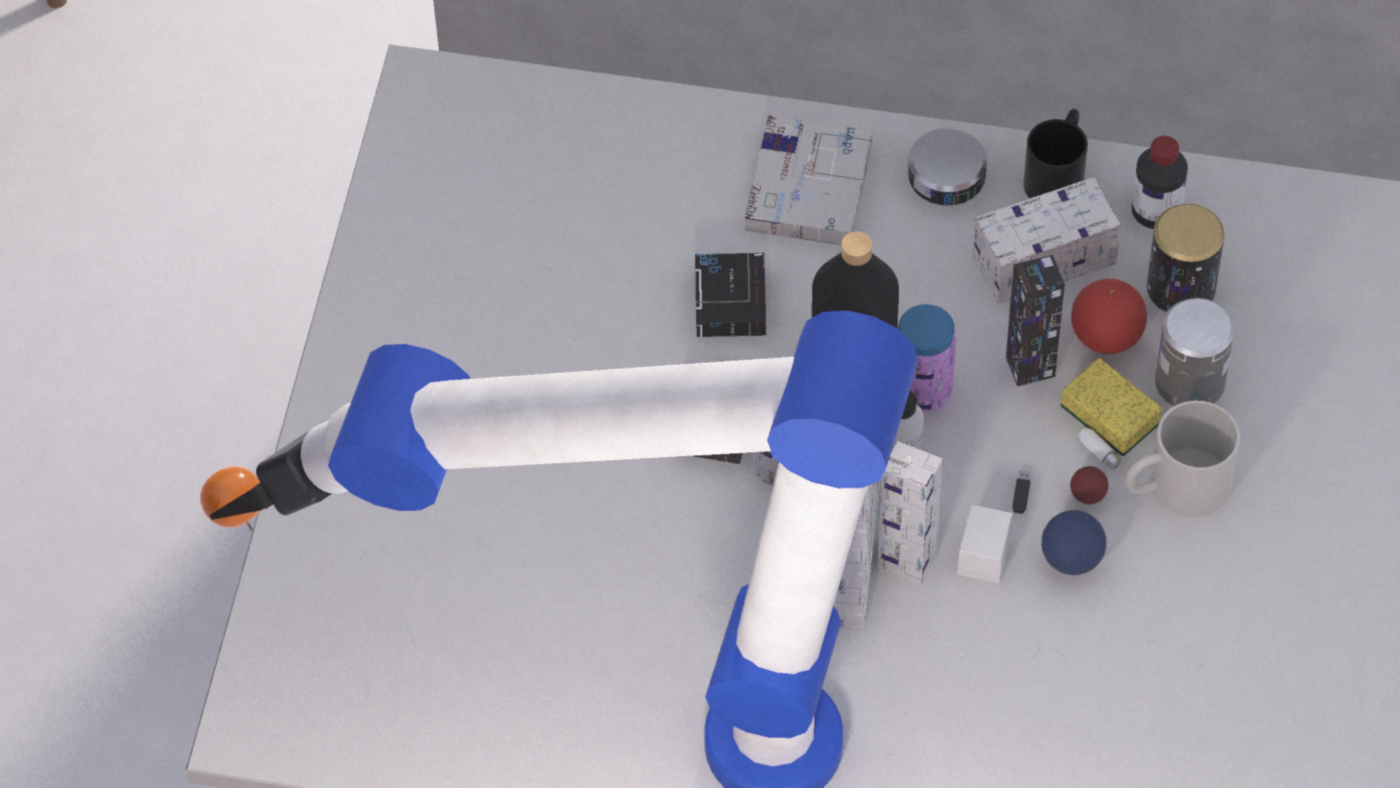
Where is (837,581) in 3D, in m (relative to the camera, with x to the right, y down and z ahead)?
(0.127, 0.173, 3.784)

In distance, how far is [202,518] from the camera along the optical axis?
5.088 m

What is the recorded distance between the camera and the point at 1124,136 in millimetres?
4857

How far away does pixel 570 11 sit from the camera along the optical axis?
15.907 feet

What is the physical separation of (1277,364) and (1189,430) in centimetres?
15.4

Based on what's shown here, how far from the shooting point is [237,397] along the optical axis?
5184mm

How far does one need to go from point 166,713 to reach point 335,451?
4.284ft

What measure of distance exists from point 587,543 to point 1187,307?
668 mm

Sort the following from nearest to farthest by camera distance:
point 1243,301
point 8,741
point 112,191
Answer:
point 1243,301
point 8,741
point 112,191

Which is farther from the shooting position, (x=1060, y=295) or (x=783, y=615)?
(x=1060, y=295)

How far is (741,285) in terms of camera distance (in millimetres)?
4382

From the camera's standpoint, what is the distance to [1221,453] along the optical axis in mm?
4266

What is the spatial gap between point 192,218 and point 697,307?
1178mm

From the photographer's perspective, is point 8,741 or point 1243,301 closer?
point 1243,301

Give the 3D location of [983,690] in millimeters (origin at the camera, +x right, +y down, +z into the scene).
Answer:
(286, 299, 4141)

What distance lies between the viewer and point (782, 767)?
13.313ft

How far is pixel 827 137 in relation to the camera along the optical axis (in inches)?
176.69
